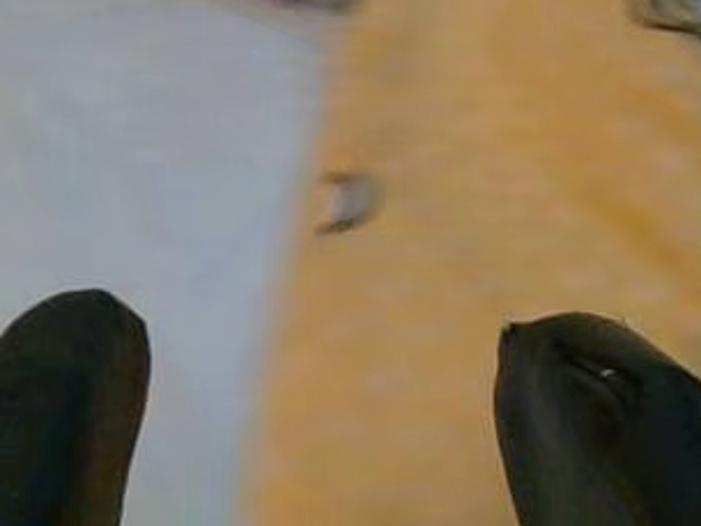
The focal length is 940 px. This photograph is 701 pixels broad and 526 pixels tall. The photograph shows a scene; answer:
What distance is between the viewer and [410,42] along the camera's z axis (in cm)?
51.1

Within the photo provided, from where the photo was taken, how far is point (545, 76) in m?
0.47

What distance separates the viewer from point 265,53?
1.895 feet

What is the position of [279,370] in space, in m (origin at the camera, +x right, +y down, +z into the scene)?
(-0.029, 0.044, 0.374)

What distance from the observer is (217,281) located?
0.42 m

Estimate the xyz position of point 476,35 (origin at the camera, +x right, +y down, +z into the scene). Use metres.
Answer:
(0.065, -0.118, 0.504)

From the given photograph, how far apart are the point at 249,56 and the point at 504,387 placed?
496mm

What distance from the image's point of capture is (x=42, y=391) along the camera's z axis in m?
0.07

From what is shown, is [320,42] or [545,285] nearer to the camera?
[545,285]

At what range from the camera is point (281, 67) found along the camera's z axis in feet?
1.84

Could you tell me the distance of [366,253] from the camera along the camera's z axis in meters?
0.41

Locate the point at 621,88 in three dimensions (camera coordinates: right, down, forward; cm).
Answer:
(12.4, -8.0, 45.2)

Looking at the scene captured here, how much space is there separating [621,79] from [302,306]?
0.625 feet

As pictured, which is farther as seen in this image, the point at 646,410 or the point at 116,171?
the point at 116,171

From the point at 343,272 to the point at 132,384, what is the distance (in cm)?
31.0

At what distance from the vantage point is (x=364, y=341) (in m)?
0.38

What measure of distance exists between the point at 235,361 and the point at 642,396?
0.31 meters

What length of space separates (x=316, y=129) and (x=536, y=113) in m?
0.10

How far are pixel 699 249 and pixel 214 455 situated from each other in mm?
214

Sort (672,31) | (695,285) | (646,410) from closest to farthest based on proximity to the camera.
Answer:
(646,410) → (695,285) → (672,31)

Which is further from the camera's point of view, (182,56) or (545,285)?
(182,56)

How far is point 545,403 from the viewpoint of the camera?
0.303 ft

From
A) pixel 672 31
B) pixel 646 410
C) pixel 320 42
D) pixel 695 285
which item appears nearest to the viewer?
pixel 646 410
